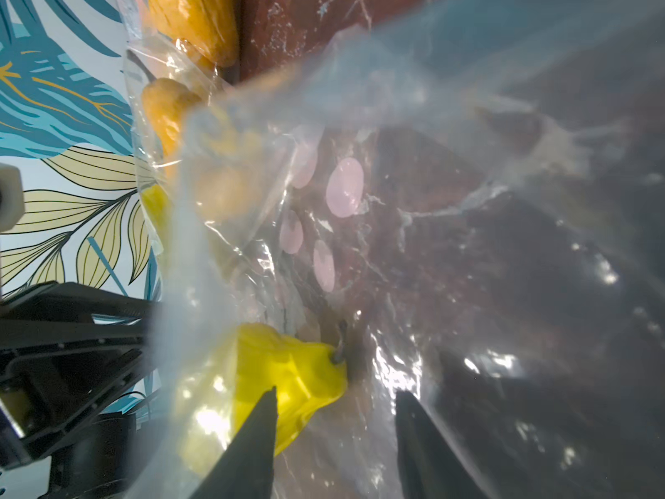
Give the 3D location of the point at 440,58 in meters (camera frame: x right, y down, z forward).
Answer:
(0.037, -0.060, 0.094)

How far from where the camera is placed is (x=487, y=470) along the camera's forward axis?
0.280 feet

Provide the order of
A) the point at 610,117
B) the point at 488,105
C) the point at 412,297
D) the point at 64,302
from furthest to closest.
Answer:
the point at 64,302
the point at 412,297
the point at 488,105
the point at 610,117

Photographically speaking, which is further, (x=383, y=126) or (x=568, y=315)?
(x=383, y=126)

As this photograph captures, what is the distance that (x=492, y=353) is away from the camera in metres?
0.083

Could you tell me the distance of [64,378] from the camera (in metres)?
0.149

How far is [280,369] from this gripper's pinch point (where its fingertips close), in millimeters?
36

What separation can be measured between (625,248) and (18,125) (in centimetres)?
70.5

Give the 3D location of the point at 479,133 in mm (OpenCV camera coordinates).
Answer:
(45, -33, 84)

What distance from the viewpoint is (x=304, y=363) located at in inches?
4.84

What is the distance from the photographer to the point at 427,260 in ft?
0.328

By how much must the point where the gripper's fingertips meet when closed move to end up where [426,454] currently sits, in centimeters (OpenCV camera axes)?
(2.1, -0.4, -2.8)

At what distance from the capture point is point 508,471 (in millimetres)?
80

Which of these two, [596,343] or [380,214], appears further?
[380,214]

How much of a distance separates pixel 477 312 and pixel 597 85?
60mm

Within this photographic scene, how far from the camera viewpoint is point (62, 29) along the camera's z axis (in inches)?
17.43

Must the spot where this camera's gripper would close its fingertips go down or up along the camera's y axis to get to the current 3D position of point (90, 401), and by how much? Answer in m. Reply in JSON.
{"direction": "down", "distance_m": 0.025}

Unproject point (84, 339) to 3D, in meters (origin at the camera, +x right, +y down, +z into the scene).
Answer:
(-0.124, 0.042, 0.141)

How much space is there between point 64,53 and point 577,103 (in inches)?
26.76

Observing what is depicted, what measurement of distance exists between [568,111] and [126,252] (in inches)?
27.64

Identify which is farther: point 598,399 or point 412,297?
point 412,297

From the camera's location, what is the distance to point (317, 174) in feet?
0.508

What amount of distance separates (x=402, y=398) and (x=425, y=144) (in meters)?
0.080

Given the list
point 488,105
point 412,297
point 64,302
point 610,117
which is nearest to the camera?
point 610,117

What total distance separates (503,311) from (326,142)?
11.0cm

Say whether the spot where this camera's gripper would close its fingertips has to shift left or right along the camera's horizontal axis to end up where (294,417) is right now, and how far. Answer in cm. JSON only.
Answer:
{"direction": "left", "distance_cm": 1.8}

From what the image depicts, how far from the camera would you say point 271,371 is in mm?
124
